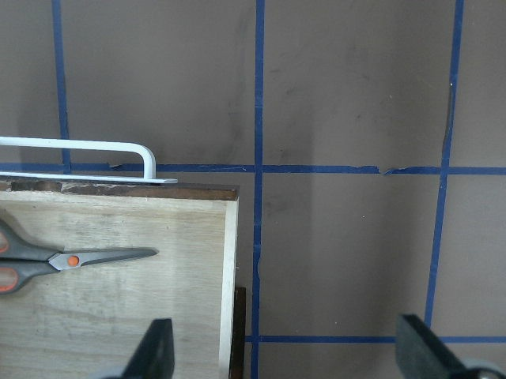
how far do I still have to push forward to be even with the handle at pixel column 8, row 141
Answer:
17.0 centimeters
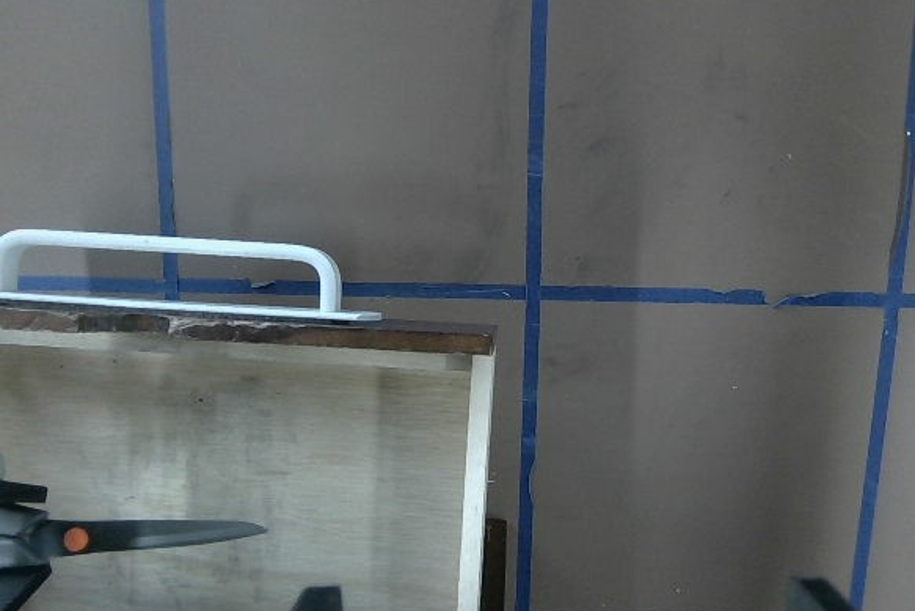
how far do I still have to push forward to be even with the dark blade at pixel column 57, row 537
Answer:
14.3 centimeters
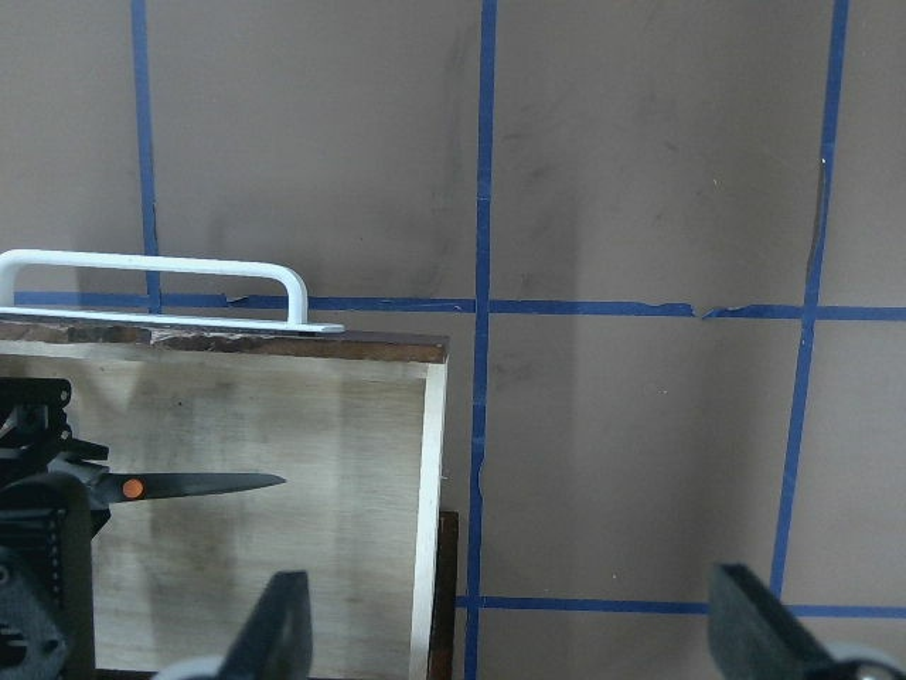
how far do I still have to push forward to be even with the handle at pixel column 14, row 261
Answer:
19.1 centimeters
